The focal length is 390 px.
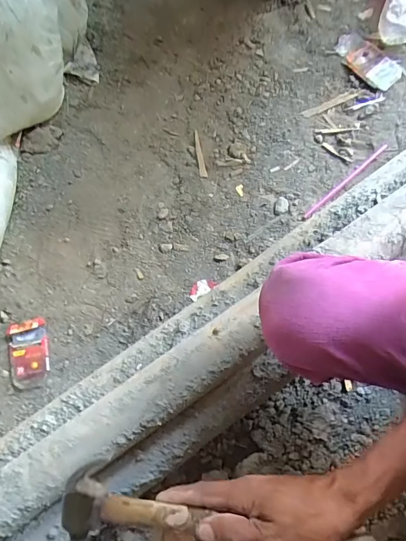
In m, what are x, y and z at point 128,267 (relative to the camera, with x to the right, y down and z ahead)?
(-0.152, -0.007, 0.808)

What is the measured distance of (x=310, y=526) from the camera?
299 millimetres

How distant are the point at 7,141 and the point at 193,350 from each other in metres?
0.63

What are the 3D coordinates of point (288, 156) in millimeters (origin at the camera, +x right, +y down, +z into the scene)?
(180, -241, 832)

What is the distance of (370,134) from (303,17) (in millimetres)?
337

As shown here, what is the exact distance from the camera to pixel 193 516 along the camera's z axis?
0.34 m

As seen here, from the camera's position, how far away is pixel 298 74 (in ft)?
2.85

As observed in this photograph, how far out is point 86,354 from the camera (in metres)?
0.77

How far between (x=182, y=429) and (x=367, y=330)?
0.34m

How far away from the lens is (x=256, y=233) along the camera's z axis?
797 millimetres

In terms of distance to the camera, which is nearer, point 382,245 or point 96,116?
point 382,245

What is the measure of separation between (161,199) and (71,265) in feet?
0.76

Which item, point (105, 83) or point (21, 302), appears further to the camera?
point (105, 83)

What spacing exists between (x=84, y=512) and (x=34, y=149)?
0.75 meters

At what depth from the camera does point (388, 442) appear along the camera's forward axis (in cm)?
32.6

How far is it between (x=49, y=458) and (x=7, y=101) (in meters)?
0.64

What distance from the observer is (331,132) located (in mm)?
839

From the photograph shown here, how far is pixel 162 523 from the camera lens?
339 mm

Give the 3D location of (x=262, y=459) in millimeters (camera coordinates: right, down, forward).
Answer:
(98, 312, 650)

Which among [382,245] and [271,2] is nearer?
[382,245]

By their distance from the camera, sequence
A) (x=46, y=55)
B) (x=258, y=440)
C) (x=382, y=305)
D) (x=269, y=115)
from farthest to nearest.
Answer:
(x=269, y=115) > (x=46, y=55) > (x=258, y=440) > (x=382, y=305)

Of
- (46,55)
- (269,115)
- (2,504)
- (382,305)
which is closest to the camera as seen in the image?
(382,305)

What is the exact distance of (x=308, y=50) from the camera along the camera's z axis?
2.907 ft
